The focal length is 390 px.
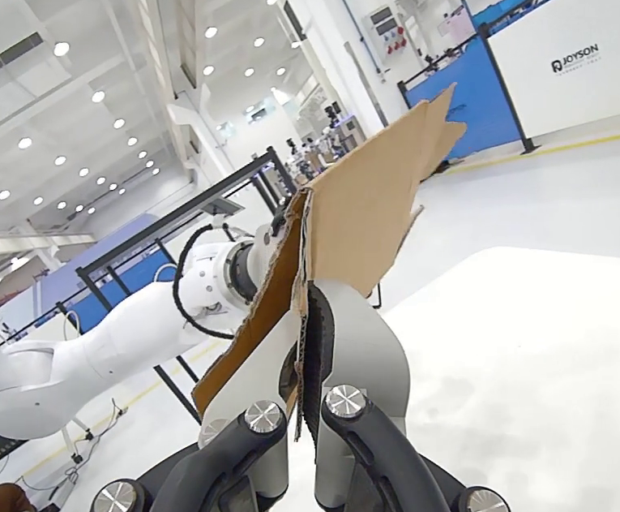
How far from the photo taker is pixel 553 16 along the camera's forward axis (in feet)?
9.641

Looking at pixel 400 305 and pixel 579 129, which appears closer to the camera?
pixel 400 305

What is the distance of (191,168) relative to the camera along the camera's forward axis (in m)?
5.625

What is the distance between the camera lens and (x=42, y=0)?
3668mm

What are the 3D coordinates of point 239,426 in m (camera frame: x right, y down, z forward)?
(-0.016, 0.037, 0.080)

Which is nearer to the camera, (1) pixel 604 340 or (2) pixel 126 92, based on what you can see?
(1) pixel 604 340

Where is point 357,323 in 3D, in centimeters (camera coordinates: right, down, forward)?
(1.1, 1.9, 10.5)

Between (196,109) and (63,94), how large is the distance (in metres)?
1.576

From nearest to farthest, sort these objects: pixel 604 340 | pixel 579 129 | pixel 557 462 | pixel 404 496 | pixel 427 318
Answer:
pixel 404 496
pixel 557 462
pixel 604 340
pixel 427 318
pixel 579 129

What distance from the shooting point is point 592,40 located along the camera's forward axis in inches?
109.99

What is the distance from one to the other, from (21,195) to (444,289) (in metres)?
6.460

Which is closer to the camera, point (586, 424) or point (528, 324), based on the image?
point (586, 424)

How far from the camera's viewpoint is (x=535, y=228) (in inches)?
92.73

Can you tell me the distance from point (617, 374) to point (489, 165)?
4.057m

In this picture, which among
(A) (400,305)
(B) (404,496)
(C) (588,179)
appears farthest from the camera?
(C) (588,179)

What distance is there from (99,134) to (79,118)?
293mm

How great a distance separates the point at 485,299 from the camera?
1.892ft

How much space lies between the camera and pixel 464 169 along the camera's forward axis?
14.089ft

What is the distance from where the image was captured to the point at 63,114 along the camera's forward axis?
16.879 ft

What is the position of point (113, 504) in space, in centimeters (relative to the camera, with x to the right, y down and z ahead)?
(-3.7, 4.6, 6.7)

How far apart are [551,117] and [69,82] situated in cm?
517.4

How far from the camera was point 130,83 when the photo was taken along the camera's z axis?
221.09 inches

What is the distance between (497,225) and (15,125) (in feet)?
17.136
